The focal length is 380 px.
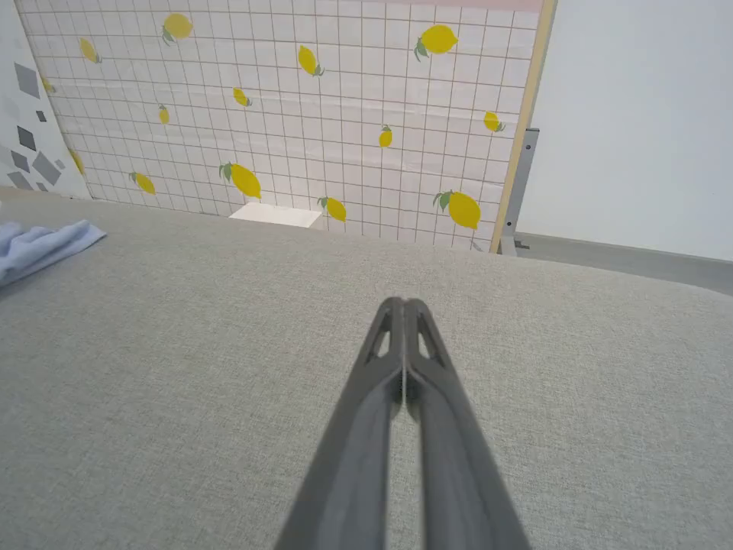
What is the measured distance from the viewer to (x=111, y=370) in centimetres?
27.0

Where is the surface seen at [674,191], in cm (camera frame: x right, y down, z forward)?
(78.4, -21.3, 89.0)

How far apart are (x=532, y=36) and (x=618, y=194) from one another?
501 millimetres

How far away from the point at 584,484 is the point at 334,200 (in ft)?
2.81

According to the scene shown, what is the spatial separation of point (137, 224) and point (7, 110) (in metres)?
1.08

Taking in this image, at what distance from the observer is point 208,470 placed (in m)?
0.21

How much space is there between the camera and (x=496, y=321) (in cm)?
31.8

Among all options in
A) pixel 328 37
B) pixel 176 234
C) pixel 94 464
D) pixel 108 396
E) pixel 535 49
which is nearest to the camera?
pixel 94 464

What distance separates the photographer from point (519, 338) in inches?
11.81

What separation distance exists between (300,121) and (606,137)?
74.0 centimetres

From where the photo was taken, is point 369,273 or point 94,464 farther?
point 369,273

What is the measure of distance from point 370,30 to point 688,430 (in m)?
0.80

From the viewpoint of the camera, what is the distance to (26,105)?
106.3cm

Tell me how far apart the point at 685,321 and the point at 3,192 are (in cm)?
178.4

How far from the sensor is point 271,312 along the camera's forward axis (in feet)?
1.05

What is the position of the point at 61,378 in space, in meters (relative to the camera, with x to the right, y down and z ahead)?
(-0.211, 0.072, 0.265)

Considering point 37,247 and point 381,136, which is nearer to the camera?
point 37,247

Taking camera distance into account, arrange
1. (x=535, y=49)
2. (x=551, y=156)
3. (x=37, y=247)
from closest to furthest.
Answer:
(x=37, y=247) < (x=535, y=49) < (x=551, y=156)

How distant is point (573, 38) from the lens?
2.570ft

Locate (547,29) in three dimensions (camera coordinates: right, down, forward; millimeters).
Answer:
(330, -450, 652)

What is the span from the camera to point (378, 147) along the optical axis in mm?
861

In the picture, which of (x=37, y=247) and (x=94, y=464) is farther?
(x=37, y=247)

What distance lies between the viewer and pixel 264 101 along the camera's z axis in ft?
2.88
